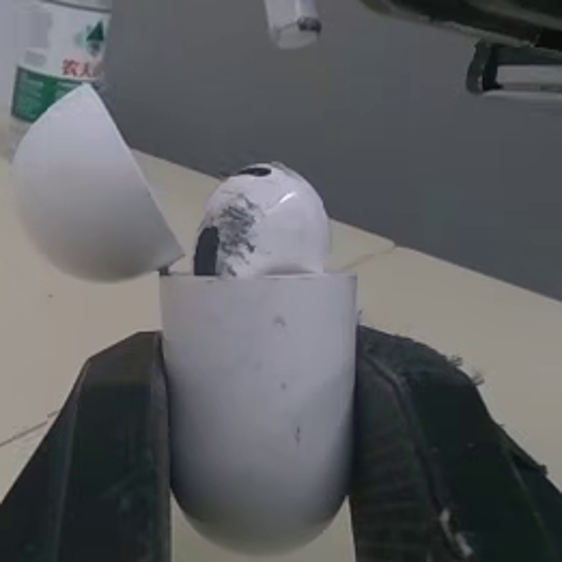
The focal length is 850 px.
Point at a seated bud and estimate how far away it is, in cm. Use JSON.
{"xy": [259, 220], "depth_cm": 8.2}
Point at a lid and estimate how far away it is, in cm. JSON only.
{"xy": [85, 186], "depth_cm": 9.0}
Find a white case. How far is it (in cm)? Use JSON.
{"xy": [255, 408], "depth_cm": 7.9}
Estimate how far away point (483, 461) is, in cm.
6.8
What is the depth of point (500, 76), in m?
0.15
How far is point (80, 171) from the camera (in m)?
0.09
